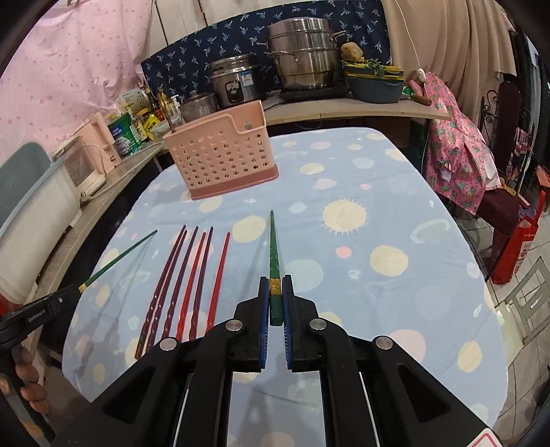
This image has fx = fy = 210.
Prompt: Roughly how far is pixel column 426, row 234 from pixel column 430, row 218 in the actual scene?
A. 3.4 centimetres
B. 5.2 centimetres
Response: A

Prompt: depth check: pixel column 426, row 234 vs pixel column 158, row 207, which is farther
A. pixel column 426, row 234
B. pixel column 158, row 207
Response: B

Prompt: Range to pixel column 430, row 218?
A. 12.7 centimetres
B. 24.5 centimetres
Response: B

Prompt: What distance separates pixel column 102, row 204 from the camera?
A. 41.1 centimetres
B. 12.3 centimetres
C. 74.9 centimetres
D. 22.5 centimetres
Response: A

Prompt: What's the camera depth reading for pixel column 374, row 219?
A. 27.0 centimetres
B. 11.4 centimetres
C. 17.6 centimetres
D. 7.4 centimetres
Response: A

Prompt: What depth does the camera see pixel column 245, row 398 at?
A. 15.2 centimetres
B. 9.2 centimetres
C. 25.2 centimetres
D. 41.7 centimetres
Response: A

Prompt: what is distance of pixel column 179, row 317 to the camera
A. 70.7 centimetres
B. 22.9 centimetres
C. 40.2 centimetres
Response: B

